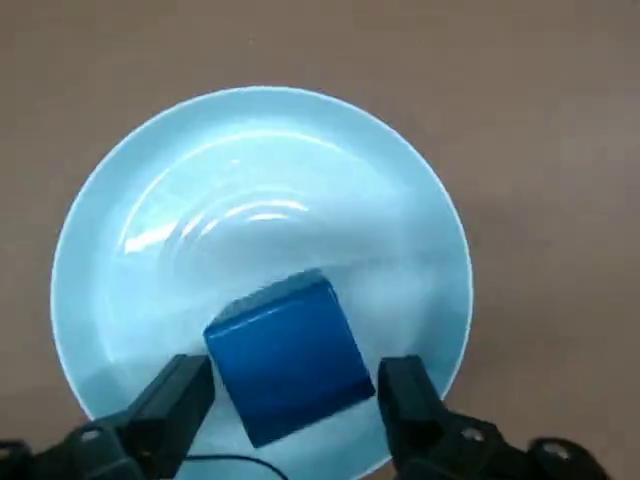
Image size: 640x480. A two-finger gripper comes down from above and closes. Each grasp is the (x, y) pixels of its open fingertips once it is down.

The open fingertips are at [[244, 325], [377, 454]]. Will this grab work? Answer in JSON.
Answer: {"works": false, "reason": "finger_hits_object"}

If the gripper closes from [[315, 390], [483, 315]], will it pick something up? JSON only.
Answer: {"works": false, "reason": "finger_hits_object"}

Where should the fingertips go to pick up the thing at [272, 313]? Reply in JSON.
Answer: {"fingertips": [[211, 377], [365, 310]]}

